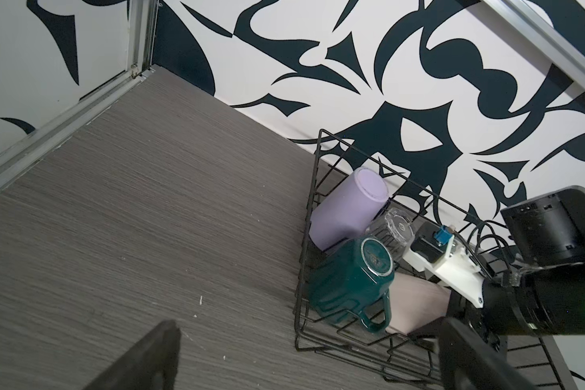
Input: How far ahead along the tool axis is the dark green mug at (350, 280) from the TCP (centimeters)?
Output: 17.3 centimeters
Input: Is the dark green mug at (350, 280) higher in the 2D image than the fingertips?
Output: Yep
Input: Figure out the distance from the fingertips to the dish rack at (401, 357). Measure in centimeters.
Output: 41.8 centimeters
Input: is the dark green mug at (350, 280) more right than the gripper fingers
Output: Yep
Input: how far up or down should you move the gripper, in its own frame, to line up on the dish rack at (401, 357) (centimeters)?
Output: 33.2 centimeters down
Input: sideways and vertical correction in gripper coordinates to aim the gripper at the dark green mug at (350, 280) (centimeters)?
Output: 5.6 centimeters to the right / 14.9 centimeters down
